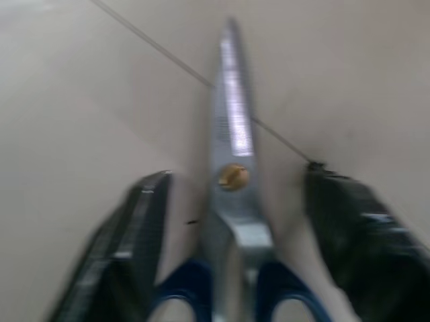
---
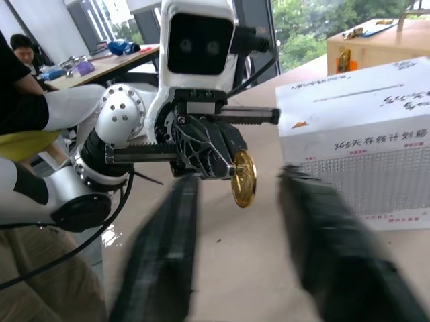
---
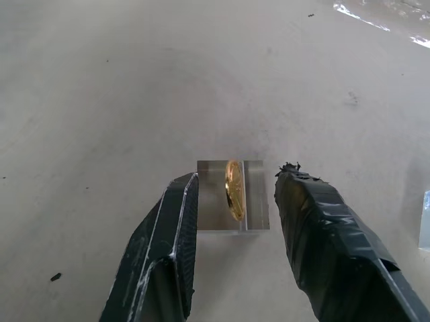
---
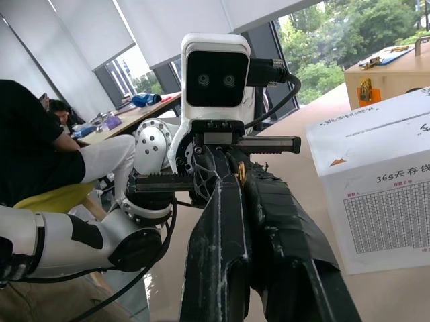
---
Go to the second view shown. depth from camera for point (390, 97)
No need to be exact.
The camera is 23 centimetres from point (390, 97).
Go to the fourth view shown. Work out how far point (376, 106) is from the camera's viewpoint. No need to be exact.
Close to 29 centimetres.
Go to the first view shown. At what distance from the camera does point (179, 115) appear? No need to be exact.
I'd say 10 centimetres.
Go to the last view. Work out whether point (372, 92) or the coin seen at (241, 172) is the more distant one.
Point (372, 92), it's more distant.
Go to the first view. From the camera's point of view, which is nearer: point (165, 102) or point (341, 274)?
point (341, 274)
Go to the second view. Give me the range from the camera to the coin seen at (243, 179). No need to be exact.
11 centimetres, roughly.
